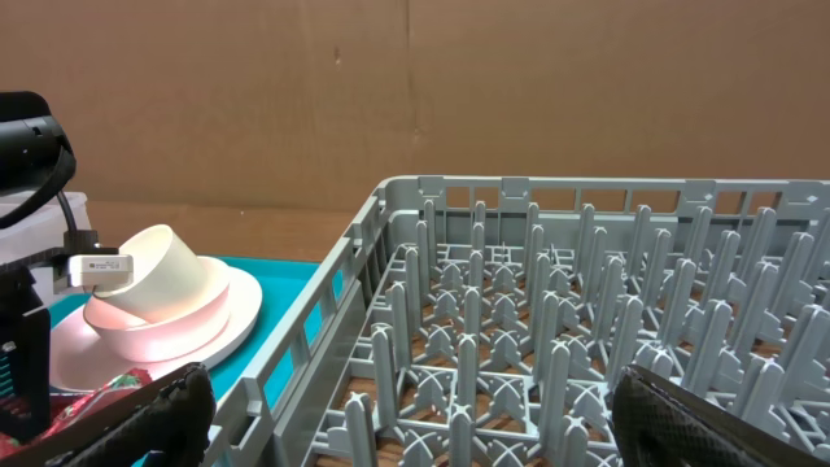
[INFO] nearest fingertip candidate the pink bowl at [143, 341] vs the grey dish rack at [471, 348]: the grey dish rack
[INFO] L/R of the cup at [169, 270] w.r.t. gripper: left
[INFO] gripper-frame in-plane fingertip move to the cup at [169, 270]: left: 20.1cm / down: 10.1cm
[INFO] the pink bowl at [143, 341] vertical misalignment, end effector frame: down: 15.1cm
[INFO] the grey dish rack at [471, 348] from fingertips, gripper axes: right: 3.6cm / down: 10.1cm / forward: 13.3cm
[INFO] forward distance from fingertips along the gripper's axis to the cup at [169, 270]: 22.7cm
